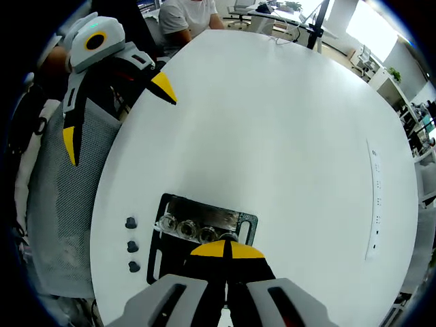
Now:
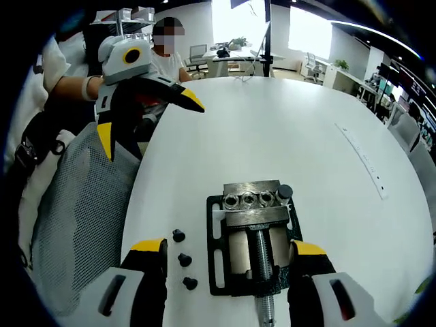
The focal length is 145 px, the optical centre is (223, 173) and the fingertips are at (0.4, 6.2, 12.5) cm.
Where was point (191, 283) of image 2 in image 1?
[135, 267]
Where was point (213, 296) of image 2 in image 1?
[149, 283]
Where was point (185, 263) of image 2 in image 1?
[132, 250]
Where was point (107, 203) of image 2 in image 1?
[84, 171]
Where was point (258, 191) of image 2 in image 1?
[203, 222]
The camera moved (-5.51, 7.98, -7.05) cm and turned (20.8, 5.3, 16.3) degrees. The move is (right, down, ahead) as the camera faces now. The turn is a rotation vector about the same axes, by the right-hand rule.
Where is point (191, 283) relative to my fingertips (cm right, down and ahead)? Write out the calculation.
In image 1: (135, 267)
Lens distortion: too large to triangulate
Depth by eye ≈ 14.6 cm
Right of the camera ≈ -4.3 cm
Down from the camera ≈ 14.4 cm
From the fingertips = (right, down, depth) - fingertips = (-4.3, 14.4, 14.6) - (0.4, 6.2, 12.5) = (-4.7, 8.2, 2.1) cm
Would the fingertips close on that exact spot? no
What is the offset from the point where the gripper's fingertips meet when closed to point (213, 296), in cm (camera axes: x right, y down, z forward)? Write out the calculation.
In image 1: (149, 283)
Lens distortion: too large to triangulate
Depth by eye ≈ 14.1 cm
Right of the camera ≈ -1.4 cm
Down from the camera ≈ 16.5 cm
From the fingertips = (right, down, depth) - fingertips = (-1.4, 16.5, 14.1) - (0.4, 6.2, 12.5) = (-1.8, 10.3, 1.6) cm
Would the fingertips close on that exact spot? no
